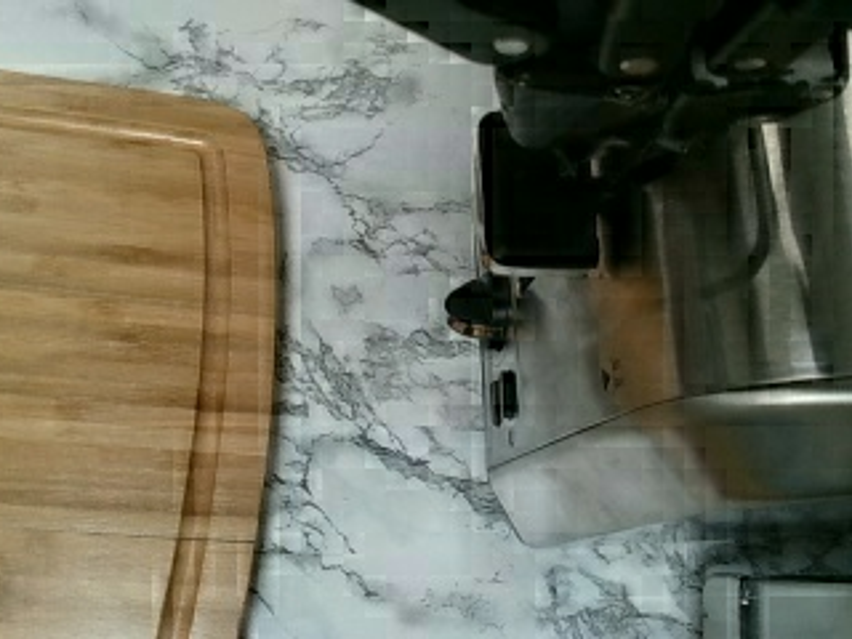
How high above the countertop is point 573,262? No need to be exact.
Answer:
6 inches
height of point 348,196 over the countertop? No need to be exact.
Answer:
0 inches
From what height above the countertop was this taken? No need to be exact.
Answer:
13 inches
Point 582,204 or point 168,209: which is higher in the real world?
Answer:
point 582,204
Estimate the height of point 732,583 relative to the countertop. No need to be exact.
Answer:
2 inches
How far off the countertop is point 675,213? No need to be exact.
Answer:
7 inches
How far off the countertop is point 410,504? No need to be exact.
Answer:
0 inches
